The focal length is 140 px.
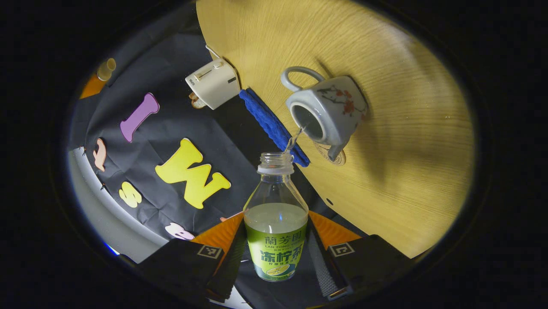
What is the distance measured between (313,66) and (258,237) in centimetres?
20.5

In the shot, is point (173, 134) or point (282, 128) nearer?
point (282, 128)

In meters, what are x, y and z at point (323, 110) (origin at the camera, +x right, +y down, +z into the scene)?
(0.033, -0.036, 0.083)

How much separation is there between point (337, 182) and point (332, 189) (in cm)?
9.7

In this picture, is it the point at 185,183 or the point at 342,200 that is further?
the point at 185,183

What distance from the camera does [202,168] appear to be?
59.5 cm

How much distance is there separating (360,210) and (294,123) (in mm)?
329

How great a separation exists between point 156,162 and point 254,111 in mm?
613

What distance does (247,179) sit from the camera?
0.65 metres

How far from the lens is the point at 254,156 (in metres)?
0.63

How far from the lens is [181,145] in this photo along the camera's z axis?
553 millimetres

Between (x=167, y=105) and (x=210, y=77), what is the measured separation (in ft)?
1.20

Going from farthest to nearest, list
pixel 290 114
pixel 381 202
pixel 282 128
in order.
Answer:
1. pixel 282 128
2. pixel 290 114
3. pixel 381 202

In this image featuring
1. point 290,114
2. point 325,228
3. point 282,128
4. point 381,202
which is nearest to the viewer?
point 325,228

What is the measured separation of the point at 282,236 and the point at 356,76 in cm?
16.7

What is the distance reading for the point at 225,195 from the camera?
0.65m

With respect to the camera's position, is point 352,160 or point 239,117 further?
point 239,117

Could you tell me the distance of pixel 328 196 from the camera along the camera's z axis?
1.746 ft

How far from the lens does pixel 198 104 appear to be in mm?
452

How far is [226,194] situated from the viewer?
652 millimetres

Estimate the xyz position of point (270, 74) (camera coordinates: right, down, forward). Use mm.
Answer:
(-7, -185, 228)

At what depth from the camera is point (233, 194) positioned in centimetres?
65.6

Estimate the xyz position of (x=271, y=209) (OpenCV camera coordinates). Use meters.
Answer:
(-0.002, 0.046, 0.099)
